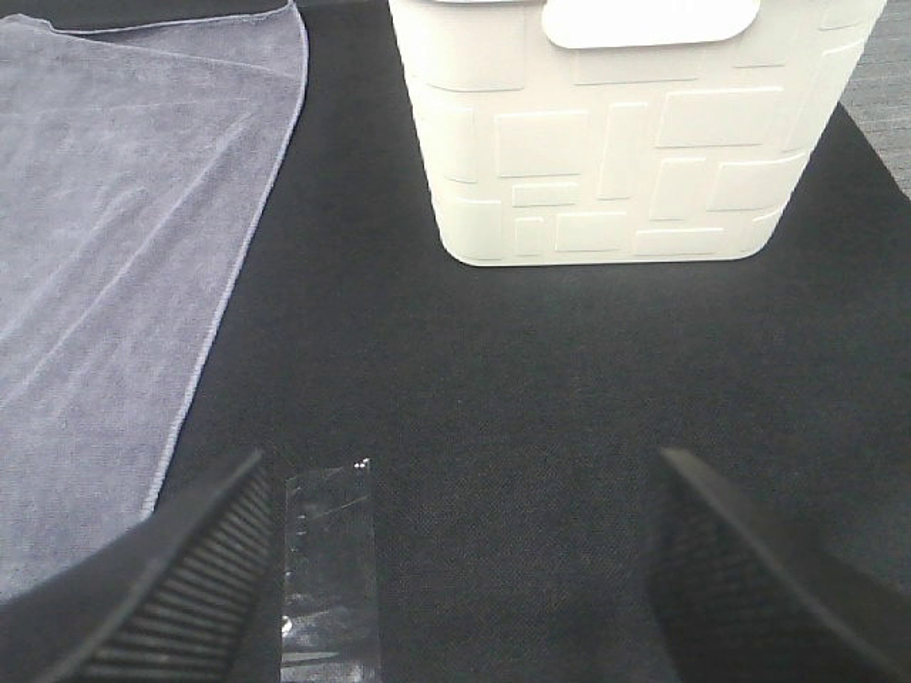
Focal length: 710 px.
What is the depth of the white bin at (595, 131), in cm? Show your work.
True size ≈ 22.0 cm
Edges: (419, 133), (820, 133)
Apparent size = 820 − 419 = 401 px
Depth = focal length × true size / apparent size = 710 × 22.0 / 401 = 39.0 cm
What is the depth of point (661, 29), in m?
0.34
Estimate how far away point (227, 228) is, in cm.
52.0
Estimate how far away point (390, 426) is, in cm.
41.3
